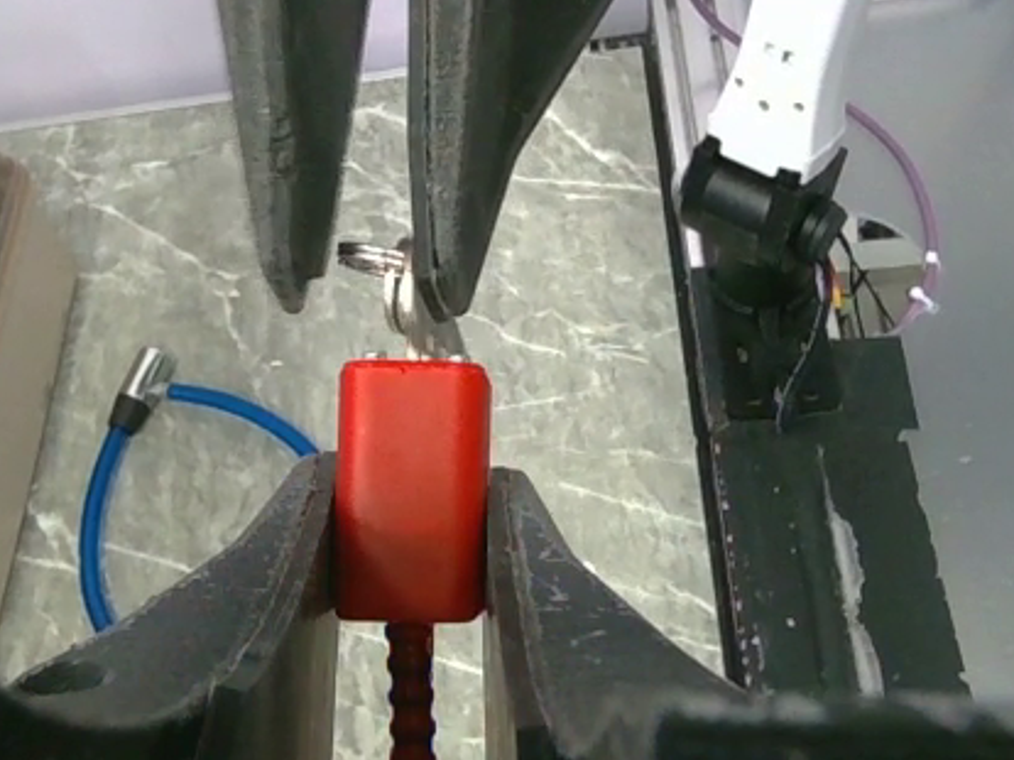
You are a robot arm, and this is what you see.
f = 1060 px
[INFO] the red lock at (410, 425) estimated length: 3.0 centimeters.
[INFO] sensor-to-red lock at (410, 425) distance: 12.3 centimeters.
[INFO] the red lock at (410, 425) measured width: 1.7 centimeters.
